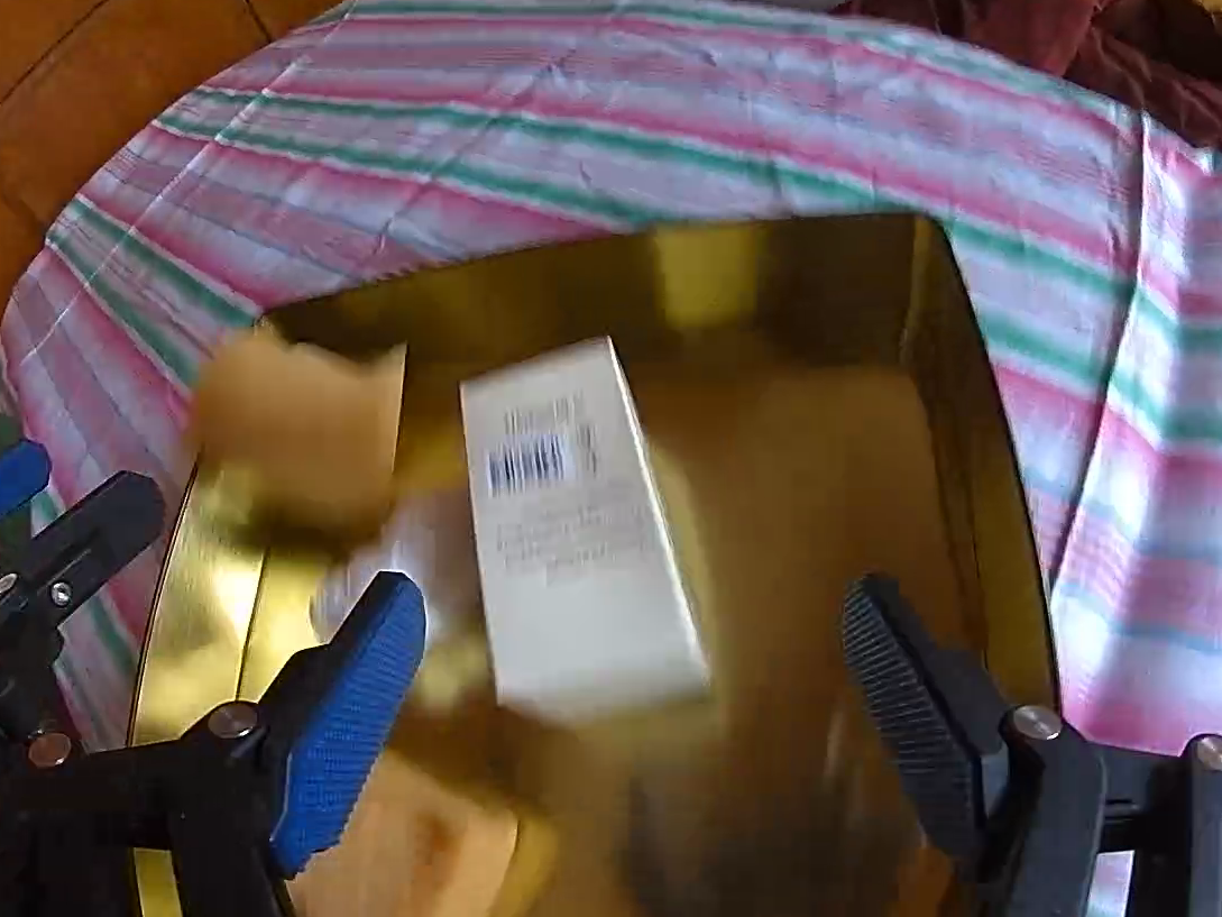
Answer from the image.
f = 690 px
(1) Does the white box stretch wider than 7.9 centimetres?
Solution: no
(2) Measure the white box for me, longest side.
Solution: 10.6 centimetres
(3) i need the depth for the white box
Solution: 16.4 centimetres
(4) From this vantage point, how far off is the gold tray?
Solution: 16.3 centimetres
